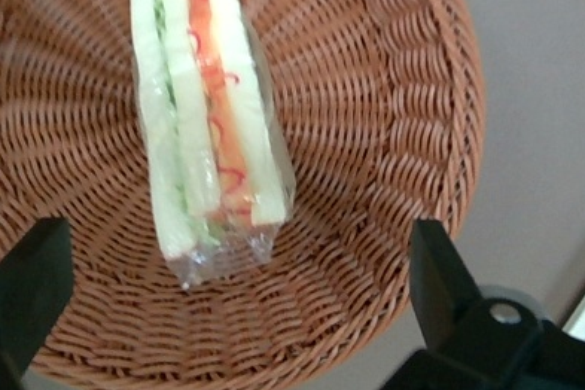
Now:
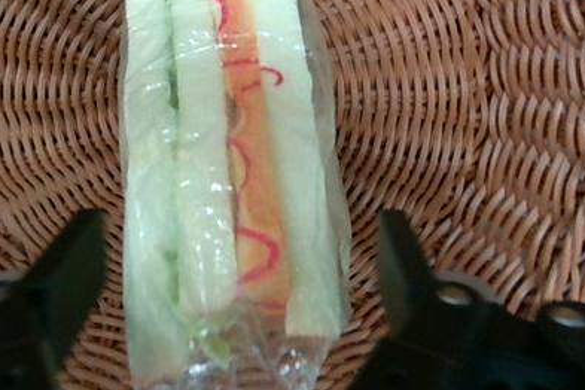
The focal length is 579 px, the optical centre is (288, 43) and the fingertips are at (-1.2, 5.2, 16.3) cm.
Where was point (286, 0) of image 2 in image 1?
[238, 32]
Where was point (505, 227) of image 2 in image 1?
[409, 179]
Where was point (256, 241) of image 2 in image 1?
[230, 173]
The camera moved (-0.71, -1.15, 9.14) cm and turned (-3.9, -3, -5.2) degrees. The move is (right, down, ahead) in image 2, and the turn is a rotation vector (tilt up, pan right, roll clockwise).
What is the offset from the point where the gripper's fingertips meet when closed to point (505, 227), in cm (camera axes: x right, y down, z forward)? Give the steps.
In image 1: (409, 179)
Lens distortion: small
Corrected for the turn = (409, 179) rotated by (3.9, 3, 5.2) degrees = (428, 151)
Shift in x = 428 − 505 = -77 px
Pixels from centre = 428 − 288 = 140 px
Depth = (focal length × move right − pixels from centre × move ahead) ÷ shift = (579 × (-0.71) − 140 × 9.14) ÷ (-77) = (-411.09 − 1279.6) ÷ (-77) = -1690.69 ÷ (-77) = 22.0 cm
Right of the camera = (x − centre x) × depth ÷ focal length = (505 − 288) × 22.0 ÷ 579 = 8.2 cm
Down from the camera = (y − centre y) × depth ÷ focal length = (227 − 43) × 22.0 ÷ 579 = 7.0 cm
Offset = (right, down, depth) − fingertips = (8.2, 7.0, 22.0) − (-1.2, 5.2, 16.3) = (9.4, 1.8, 5.7) cm
Between the fingers? no
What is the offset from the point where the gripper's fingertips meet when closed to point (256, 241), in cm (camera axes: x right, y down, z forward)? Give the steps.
In image 1: (230, 173)
Lens distortion: small
Corrected for the turn = (230, 173) rotated by (3.9, 3, 5.2) degrees = (251, 127)
Shift in y = 127 − 241 = -114 px
Pixels from centre = 127 − 43 = 84 px
Depth = (focal length × move down − pixels from centre × move ahead) ÷ shift = (579 × (-1.15) − 84 × 9.14) ÷ (-114) = (-665.85 − 767.76) ÷ (-114) = -1433.61 ÷ (-114) = 12.6 cm
Right of the camera = (x − centre x) × depth ÷ focal length = (256 − 288) × 12.6 ÷ 579 = -0.7 cm
Down from the camera = (y − centre y) × depth ÷ focal length = (241 − 43) × 12.6 ÷ 579 = 4.3 cm
Offset = (right, down, depth) − fingertips = (-0.7, 4.3, 12.6) − (-1.2, 5.2, 16.3) = (0.5, -0.9, -3.7) cm
Between the fingers? maybe
